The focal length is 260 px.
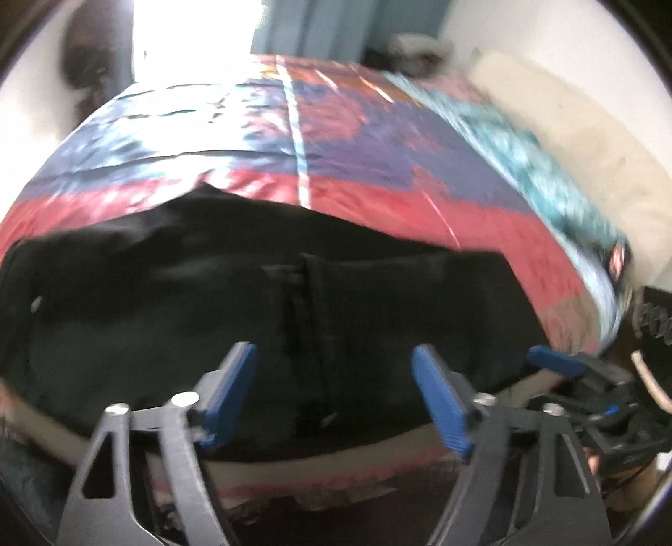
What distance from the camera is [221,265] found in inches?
8.19

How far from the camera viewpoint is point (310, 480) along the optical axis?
14.3 cm

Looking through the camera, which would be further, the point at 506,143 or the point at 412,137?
the point at 506,143

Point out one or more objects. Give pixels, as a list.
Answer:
- cream pillow [588,139]

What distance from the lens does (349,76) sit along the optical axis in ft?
3.167

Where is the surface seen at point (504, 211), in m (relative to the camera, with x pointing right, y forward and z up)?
(0.388, 0.475, 0.156)

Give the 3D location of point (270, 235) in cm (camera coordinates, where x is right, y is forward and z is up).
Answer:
(-5.8, 24.0, 4.3)

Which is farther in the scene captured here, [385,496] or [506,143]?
[506,143]

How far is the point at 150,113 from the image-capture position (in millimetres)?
400

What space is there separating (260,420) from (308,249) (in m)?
0.155

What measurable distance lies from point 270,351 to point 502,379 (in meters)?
0.213

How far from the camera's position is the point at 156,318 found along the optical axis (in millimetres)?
165

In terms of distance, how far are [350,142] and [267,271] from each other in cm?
36.3

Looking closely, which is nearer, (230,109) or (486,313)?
(486,313)

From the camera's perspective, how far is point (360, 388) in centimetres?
16.8

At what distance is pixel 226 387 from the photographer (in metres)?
0.076

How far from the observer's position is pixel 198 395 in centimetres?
6.9

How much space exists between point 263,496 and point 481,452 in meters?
0.154
